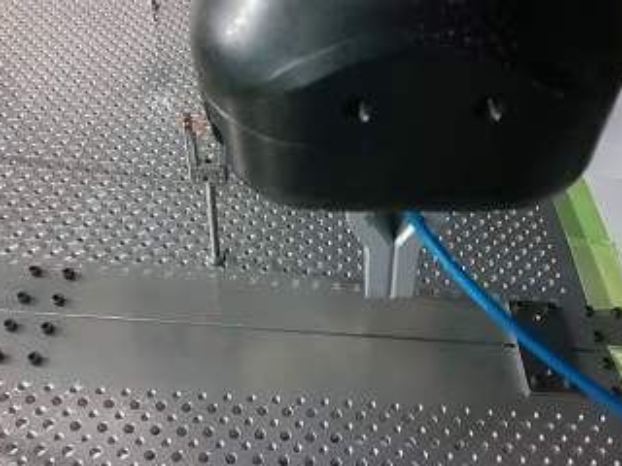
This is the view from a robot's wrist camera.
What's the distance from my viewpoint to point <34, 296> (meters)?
0.541 m
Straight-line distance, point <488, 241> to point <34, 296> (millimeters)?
451 mm
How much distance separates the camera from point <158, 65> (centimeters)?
81.0 cm
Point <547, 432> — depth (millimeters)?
484 mm
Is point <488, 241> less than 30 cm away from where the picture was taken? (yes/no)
No
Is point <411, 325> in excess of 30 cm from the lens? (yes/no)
Yes
